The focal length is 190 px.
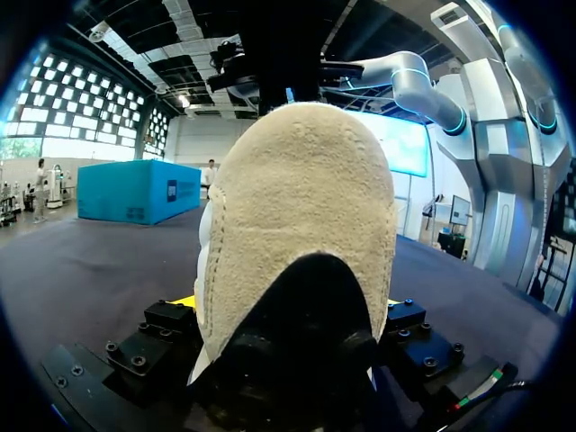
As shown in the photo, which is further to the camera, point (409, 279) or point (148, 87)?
point (148, 87)

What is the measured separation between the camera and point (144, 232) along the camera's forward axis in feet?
0.91

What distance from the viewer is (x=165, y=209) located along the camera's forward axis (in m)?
0.39

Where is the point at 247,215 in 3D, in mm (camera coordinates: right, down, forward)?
(-11, -1, 54)

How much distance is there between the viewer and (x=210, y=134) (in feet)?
17.98

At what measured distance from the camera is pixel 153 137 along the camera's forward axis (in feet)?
15.97

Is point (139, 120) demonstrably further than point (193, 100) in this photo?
No

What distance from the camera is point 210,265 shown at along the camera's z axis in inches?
2.12

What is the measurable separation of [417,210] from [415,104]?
10.058 feet

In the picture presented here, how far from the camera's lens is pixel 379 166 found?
2.25 inches

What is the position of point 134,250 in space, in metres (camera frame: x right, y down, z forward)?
(-0.209, 0.041, 0.198)

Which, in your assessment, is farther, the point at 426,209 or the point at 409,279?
the point at 426,209

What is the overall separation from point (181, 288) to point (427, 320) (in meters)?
0.23

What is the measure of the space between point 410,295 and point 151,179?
1.531 feet

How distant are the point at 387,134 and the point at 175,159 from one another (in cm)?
620.6

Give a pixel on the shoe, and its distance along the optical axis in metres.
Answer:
(301,207), 0.054 metres

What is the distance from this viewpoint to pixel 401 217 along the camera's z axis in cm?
293.4

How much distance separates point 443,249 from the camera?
5.849 ft
